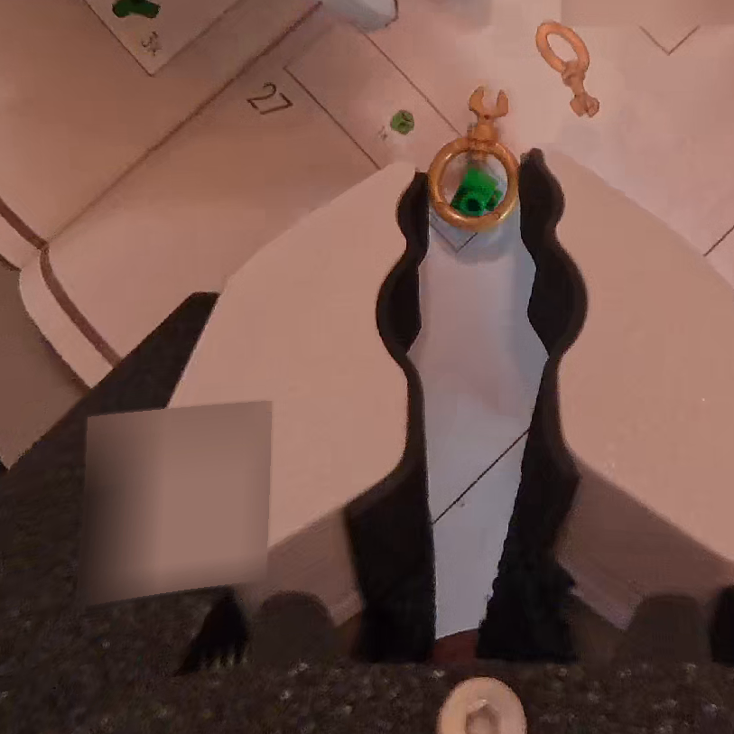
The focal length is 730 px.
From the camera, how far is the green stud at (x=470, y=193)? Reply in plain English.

The range from the camera to the green stud at (x=470, y=193) is 5.5 in.

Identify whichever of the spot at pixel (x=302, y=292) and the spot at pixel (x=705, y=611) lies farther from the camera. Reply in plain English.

From the camera's viewpoint, the farther of the spot at pixel (x=302, y=292) and the spot at pixel (x=705, y=611) is the spot at pixel (x=302, y=292).

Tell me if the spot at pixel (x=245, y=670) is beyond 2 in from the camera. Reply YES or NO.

YES.

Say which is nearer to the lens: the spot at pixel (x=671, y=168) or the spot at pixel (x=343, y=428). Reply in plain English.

Of the spot at pixel (x=671, y=168) and the spot at pixel (x=343, y=428), nearest the camera position is the spot at pixel (x=343, y=428).

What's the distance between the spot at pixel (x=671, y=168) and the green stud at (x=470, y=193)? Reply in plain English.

The vector from the spot at pixel (x=671, y=168) to the green stud at (x=470, y=193) has a length of 1.7 in.

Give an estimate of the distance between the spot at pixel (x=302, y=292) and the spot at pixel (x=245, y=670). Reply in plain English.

Taking depth into account, the spot at pixel (x=302, y=292) and the spot at pixel (x=245, y=670) are 1.8 in apart.

